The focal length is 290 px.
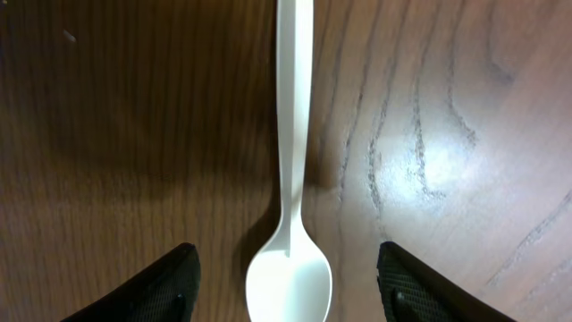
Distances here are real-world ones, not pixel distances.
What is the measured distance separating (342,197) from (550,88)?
8.3 centimetres

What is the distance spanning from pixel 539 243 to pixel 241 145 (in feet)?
0.46

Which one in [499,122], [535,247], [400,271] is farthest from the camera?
[535,247]

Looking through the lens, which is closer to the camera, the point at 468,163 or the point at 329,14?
the point at 329,14

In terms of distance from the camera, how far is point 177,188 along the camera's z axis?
115 mm

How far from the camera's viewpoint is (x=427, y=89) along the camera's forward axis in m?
0.10

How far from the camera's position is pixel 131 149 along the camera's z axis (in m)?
0.11

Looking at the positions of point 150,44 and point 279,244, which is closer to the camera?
point 150,44

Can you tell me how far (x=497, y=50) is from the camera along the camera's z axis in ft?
0.32

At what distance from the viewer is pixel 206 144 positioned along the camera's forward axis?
0.353ft

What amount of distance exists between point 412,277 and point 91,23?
0.12 meters

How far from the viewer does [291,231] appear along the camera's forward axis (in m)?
0.12

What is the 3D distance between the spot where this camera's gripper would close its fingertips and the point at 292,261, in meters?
0.03

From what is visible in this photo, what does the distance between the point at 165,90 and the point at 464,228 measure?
134 mm

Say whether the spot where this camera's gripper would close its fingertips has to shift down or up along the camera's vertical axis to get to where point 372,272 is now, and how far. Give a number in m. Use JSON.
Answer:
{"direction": "down", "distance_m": 0.018}

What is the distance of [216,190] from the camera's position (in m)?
0.12

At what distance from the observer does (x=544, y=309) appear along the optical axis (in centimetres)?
14.8

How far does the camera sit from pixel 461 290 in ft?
0.21

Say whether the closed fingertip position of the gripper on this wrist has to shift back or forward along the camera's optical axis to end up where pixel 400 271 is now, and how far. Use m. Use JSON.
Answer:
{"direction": "back", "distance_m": 0.017}

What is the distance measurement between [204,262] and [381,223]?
8.0 centimetres

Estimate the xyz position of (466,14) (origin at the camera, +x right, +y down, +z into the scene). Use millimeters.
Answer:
(58, -46, 92)

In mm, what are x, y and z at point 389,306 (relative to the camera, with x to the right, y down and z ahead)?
(32, 44, 87)

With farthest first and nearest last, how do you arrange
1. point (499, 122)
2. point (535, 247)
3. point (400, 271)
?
point (535, 247) → point (499, 122) → point (400, 271)

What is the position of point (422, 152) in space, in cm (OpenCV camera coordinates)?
(5.3, -0.3, 11.1)

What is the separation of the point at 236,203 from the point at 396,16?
88mm

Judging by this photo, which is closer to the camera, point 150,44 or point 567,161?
point 150,44

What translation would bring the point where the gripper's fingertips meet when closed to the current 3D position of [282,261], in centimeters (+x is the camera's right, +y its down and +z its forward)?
(0.0, 0.8, 2.8)
